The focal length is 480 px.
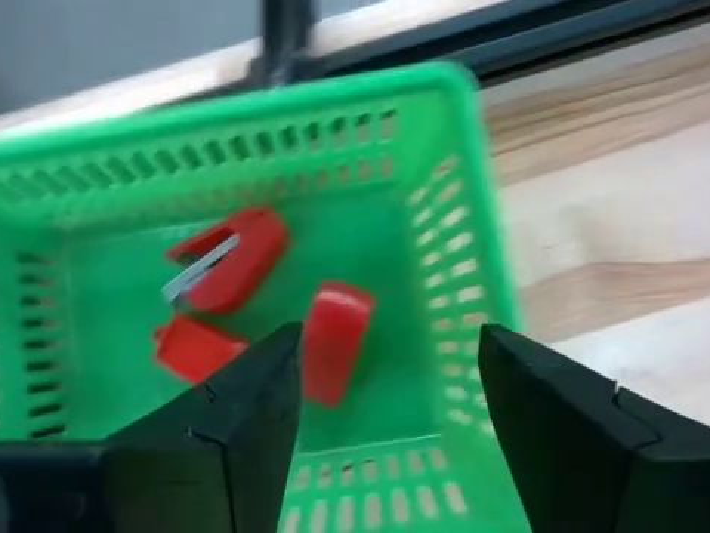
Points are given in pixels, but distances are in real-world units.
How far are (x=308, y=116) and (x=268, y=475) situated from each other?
0.086 metres

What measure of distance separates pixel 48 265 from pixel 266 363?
0.118 m

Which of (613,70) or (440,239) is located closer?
(440,239)

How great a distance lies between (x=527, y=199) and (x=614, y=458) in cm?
12.4

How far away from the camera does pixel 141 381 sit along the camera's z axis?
159 mm

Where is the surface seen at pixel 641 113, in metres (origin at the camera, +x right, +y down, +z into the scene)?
(0.104, -0.056, 0.174)

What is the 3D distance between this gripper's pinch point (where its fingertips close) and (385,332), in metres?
0.054

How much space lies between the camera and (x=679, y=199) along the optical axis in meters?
0.169

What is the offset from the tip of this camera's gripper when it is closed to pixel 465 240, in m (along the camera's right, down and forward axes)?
(0.019, -0.027, 0.013)

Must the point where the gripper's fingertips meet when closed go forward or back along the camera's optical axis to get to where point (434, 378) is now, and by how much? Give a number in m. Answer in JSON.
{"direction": "forward", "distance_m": 0.051}

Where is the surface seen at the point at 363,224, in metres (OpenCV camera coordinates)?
(0.003, -0.015, 0.168)

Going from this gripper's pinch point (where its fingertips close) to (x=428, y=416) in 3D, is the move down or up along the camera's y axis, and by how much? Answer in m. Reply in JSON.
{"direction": "down", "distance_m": 0.030}

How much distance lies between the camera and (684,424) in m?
0.063

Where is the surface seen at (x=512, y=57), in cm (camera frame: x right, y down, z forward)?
(5.5, -7.3, 16.7)

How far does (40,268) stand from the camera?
15.7cm

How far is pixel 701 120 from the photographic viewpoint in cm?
17.3

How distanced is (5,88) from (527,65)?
0.668 ft

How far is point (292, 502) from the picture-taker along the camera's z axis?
0.155 metres

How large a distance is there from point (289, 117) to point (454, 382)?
0.092 m

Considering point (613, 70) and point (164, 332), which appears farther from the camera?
point (613, 70)

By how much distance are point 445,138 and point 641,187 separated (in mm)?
90

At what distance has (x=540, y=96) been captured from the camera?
6.94 inches

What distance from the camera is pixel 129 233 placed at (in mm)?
165

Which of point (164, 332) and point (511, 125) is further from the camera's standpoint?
point (511, 125)

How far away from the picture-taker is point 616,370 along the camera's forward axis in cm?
16.2
